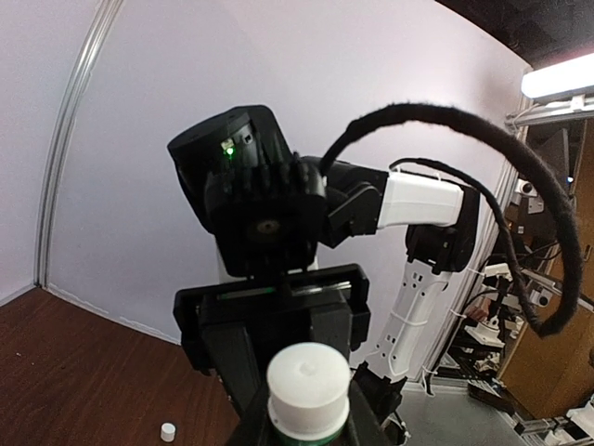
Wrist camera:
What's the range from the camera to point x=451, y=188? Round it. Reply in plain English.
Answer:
Judging by eye, point x=451, y=188 is 14 in from the camera.
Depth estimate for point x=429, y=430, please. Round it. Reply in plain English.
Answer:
The depth of point x=429, y=430 is 21 in.
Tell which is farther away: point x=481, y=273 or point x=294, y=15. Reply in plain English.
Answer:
Of point x=481, y=273 and point x=294, y=15, the camera is farther from point x=481, y=273.
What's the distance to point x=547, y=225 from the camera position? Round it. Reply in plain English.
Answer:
The image puts point x=547, y=225 at a depth of 24 in.
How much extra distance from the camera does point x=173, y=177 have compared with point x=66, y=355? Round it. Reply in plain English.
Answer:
Seen from the camera, point x=173, y=177 lies further off than point x=66, y=355 by about 8 in.
